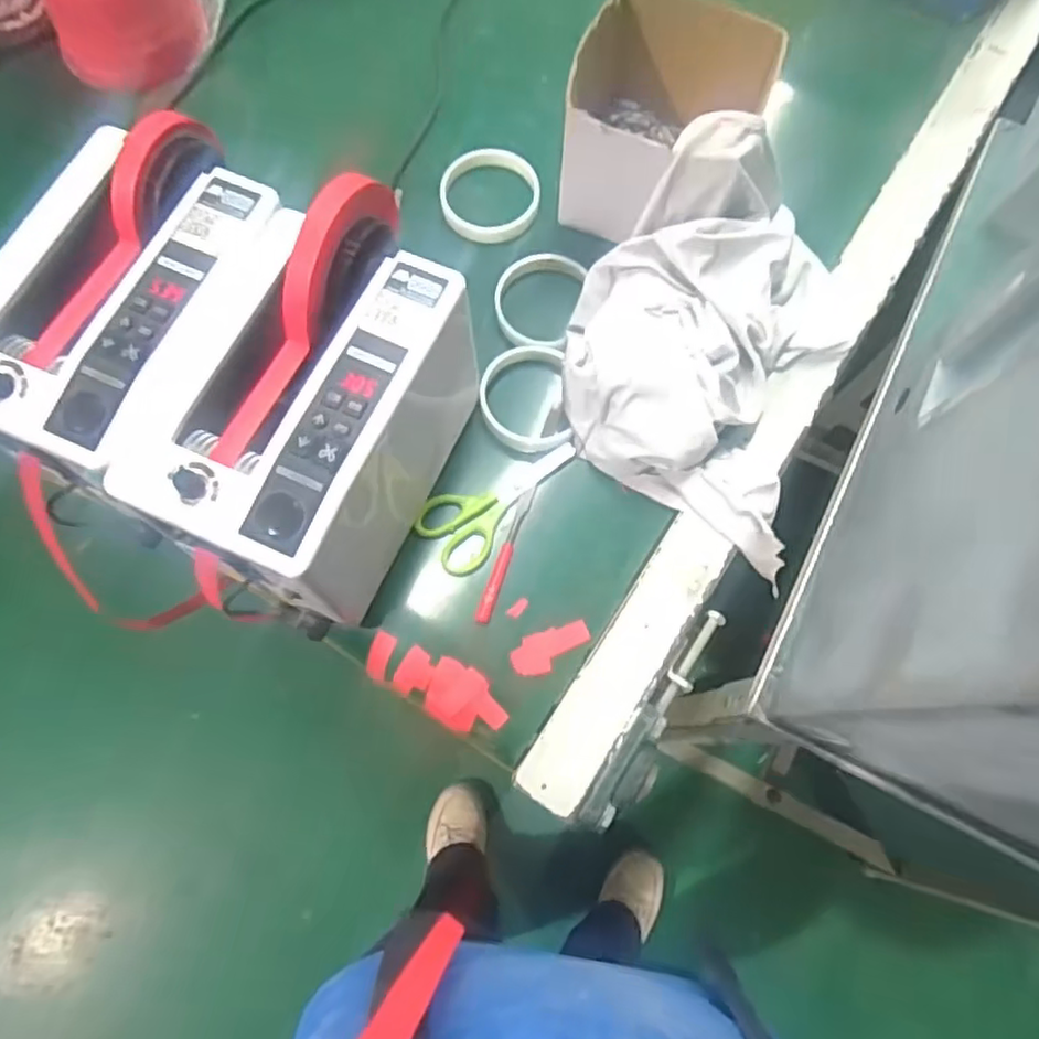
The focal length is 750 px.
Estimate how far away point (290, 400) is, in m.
0.422
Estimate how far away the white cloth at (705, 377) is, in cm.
53.6
